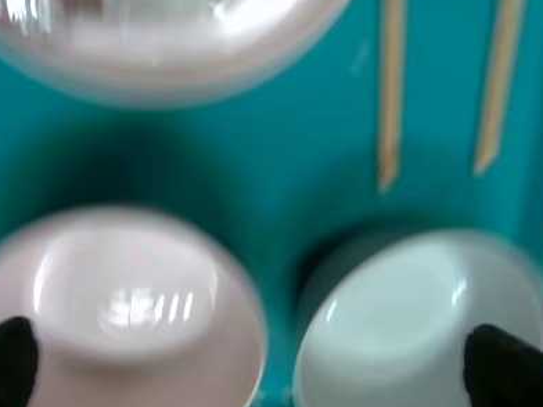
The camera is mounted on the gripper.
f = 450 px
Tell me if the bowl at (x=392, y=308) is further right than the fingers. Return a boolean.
True
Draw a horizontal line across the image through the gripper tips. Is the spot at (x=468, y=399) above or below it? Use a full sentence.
The spot at (x=468, y=399) appears below the gripper tips in the image.
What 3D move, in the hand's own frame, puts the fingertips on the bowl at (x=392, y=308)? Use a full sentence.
In the gripper's frame, the offset from the fingertips to the bowl at (x=392, y=308) is 0.076 m right, 0.093 m down and 0.117 m forward.
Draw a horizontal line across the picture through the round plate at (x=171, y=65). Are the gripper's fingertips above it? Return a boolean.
False.
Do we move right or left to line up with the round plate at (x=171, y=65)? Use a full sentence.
Horizontally, the round plate at (x=171, y=65) is offset from the gripper to the left.
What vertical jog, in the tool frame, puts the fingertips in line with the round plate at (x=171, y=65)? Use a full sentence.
In the gripper frame, the vertical correction needed to align with the round plate at (x=171, y=65) is 0.032 m up.
